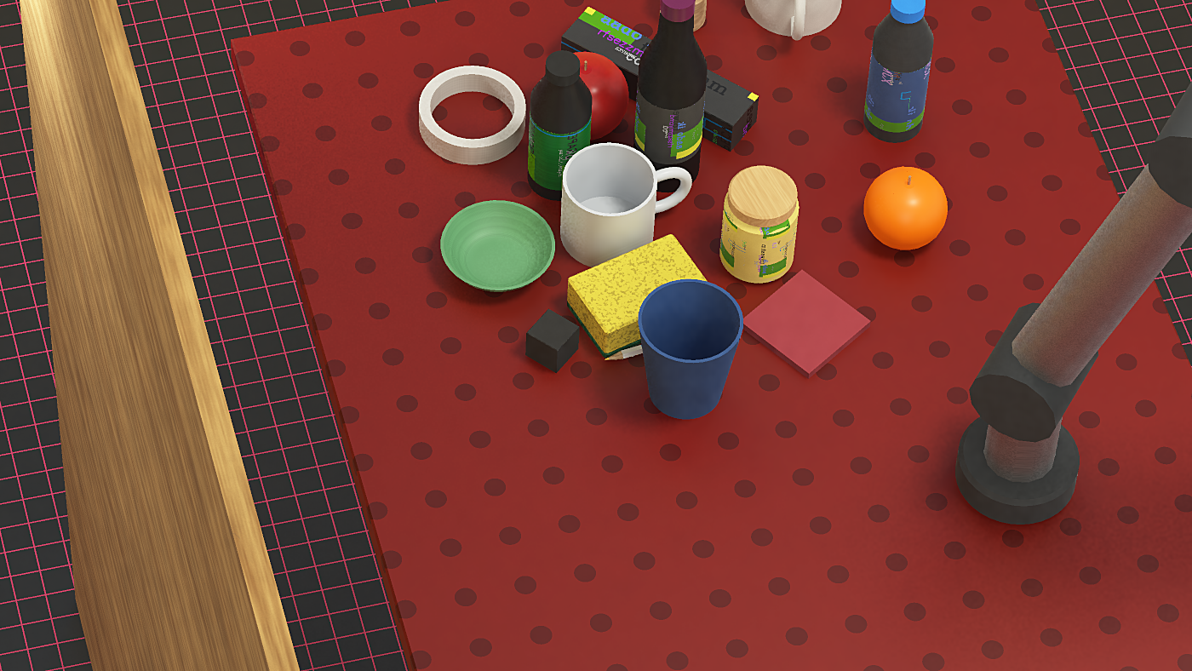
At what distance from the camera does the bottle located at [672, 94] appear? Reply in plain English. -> In this image, the depth of the bottle located at [672, 94] is roughly 4.14 m.
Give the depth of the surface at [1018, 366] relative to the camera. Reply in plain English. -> From where the picture was taken, the surface at [1018, 366] is about 3.90 m away.
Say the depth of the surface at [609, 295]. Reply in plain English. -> Relative to the camera, the surface at [609, 295] sits at a depth of 4.12 m.
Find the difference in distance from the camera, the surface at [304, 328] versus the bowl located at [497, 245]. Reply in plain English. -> Along the viewing axis, the surface at [304, 328] lies beyond the bowl located at [497, 245] by 1.02 m.
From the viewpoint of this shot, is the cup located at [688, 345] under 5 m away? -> Yep.
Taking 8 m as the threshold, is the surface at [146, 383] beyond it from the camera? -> Nope.
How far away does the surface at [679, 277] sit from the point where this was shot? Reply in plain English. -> In camera coordinates, the surface at [679, 277] has a depth of 4.14 m.
